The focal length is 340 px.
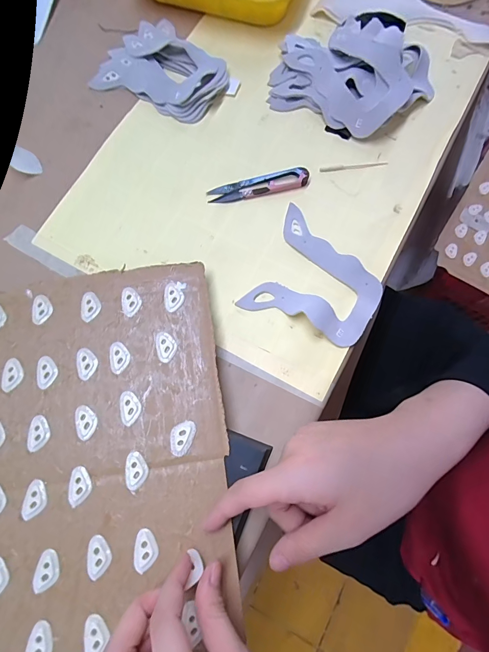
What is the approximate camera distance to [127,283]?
0.958 feet

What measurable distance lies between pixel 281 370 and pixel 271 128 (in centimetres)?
25.5

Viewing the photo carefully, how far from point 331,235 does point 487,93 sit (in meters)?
0.302

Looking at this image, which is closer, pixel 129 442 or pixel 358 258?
pixel 129 442

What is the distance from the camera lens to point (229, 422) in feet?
0.936

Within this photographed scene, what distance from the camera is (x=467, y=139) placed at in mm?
471

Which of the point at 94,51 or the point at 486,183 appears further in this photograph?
the point at 486,183

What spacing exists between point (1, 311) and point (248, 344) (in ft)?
0.694

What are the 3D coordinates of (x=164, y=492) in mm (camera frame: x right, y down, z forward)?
(-59, 122, 248)

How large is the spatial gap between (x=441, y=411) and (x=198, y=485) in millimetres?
175

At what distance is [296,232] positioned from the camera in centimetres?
32.4

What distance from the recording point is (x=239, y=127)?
0.358 metres

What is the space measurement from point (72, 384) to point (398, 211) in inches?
13.03

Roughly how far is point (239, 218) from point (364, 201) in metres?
0.124

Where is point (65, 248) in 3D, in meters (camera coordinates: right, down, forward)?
(-0.175, -0.075, 0.329)

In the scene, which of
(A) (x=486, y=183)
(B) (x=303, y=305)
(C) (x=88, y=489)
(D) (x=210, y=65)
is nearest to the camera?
(C) (x=88, y=489)

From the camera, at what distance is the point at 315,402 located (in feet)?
0.942

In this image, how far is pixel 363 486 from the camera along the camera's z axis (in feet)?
0.661

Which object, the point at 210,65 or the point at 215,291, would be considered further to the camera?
the point at 210,65

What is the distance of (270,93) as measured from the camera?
0.363m

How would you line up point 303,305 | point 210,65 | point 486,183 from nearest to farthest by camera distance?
point 303,305
point 210,65
point 486,183

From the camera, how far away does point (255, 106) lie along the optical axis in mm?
365

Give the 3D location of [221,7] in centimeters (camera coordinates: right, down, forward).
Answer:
(-2.5, -35.2, 37.2)
